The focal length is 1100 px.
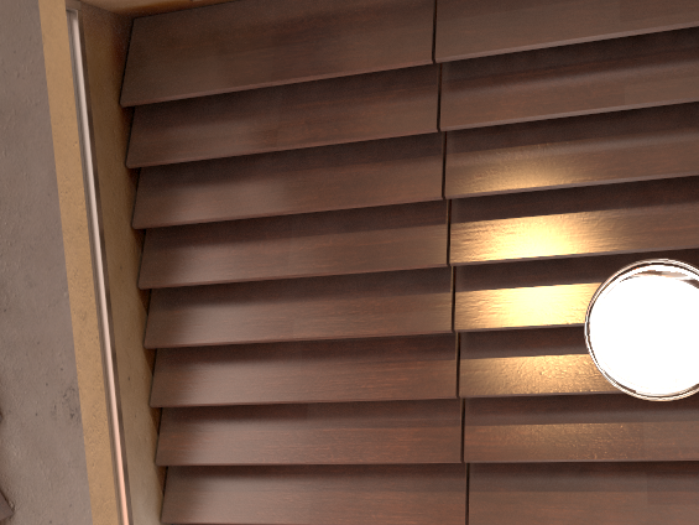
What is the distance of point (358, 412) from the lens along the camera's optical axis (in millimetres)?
3319

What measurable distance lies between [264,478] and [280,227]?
788 millimetres

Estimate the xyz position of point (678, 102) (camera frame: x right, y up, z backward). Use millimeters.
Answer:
(851, 412, -2981)

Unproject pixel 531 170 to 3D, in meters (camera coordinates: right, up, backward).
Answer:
(0.50, 0.25, -3.10)

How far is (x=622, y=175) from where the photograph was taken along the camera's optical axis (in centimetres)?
302

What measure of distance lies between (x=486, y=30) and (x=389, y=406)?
1.11m

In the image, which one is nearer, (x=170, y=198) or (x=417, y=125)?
(x=417, y=125)

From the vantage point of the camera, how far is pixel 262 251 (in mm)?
3337

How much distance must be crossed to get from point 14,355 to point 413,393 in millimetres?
1408

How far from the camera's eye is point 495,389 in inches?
123

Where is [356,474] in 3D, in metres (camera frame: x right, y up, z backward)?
(0.02, -0.65, -3.33)

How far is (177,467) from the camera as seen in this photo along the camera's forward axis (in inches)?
138

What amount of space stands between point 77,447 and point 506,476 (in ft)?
5.02

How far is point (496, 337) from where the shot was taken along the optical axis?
10.5ft

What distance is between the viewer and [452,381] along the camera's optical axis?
318 centimetres

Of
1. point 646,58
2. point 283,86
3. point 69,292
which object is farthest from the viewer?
point 283,86

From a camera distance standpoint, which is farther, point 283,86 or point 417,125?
point 283,86

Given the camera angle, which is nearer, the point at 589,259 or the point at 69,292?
the point at 69,292

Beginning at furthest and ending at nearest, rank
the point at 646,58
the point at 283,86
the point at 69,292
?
1. the point at 283,86
2. the point at 646,58
3. the point at 69,292

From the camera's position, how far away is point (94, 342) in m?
2.12

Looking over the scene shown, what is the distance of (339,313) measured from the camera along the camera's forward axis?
3.28 m

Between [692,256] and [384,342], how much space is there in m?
0.89

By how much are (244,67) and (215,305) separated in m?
0.73
